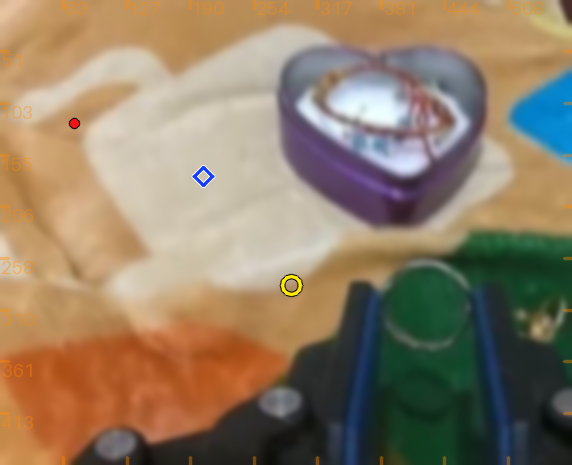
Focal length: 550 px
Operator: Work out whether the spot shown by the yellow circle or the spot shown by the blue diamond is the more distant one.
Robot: The spot shown by the blue diamond
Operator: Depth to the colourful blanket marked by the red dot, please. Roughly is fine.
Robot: Around 27cm
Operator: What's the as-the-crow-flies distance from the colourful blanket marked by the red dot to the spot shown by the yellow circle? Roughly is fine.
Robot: Around 15cm
